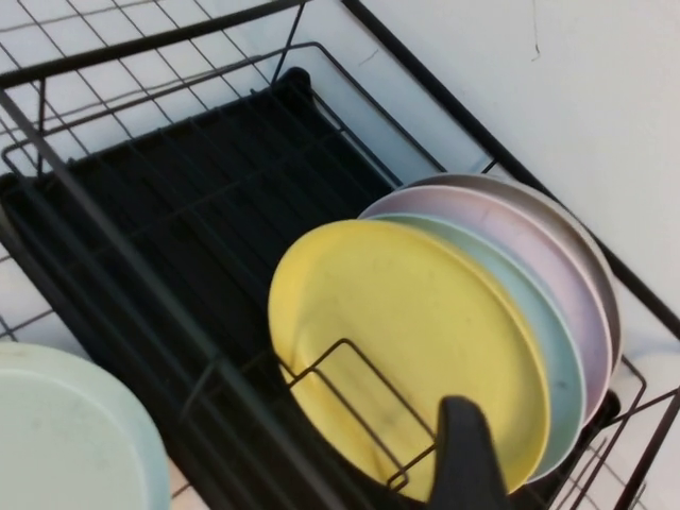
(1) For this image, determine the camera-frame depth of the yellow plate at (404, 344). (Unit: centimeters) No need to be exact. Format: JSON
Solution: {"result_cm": 41}
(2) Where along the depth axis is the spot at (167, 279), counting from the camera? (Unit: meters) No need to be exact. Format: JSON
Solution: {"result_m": 0.47}
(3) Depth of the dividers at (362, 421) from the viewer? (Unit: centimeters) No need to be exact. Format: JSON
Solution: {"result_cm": 42}
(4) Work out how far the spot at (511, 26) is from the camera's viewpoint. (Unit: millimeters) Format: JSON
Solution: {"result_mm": 466}
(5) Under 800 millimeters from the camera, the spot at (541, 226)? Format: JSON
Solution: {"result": true}
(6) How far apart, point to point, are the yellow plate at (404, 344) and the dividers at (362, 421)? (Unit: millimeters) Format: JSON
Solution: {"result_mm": 61}
